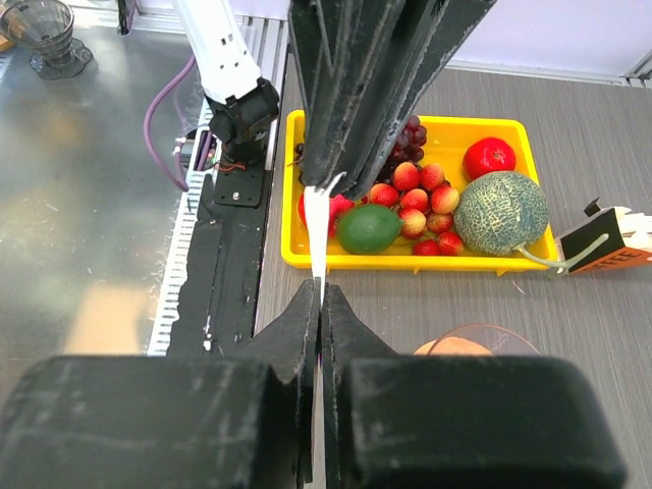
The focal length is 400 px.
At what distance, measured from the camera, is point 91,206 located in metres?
0.581

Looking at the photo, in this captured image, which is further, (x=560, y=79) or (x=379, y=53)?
(x=560, y=79)

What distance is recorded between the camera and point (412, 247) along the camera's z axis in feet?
1.897

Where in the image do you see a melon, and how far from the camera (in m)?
[499,211], 0.496 m

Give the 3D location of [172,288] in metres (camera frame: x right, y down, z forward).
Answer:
(-0.211, 0.061, 0.541)

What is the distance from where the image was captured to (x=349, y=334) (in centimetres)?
9.3

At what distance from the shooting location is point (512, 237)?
503 millimetres

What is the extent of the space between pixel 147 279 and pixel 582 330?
61.3cm

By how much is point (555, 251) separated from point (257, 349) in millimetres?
559

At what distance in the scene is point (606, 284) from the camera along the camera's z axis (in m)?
0.591

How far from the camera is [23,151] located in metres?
0.610

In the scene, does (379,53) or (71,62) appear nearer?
(379,53)

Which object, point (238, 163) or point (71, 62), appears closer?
point (238, 163)

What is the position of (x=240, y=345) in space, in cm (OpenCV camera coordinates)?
(-11.3, 13.3, 52.0)

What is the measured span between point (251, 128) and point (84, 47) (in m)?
0.406

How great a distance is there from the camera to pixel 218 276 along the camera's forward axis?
55.2 cm

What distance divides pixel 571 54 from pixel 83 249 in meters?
0.950

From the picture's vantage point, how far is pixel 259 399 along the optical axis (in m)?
0.038
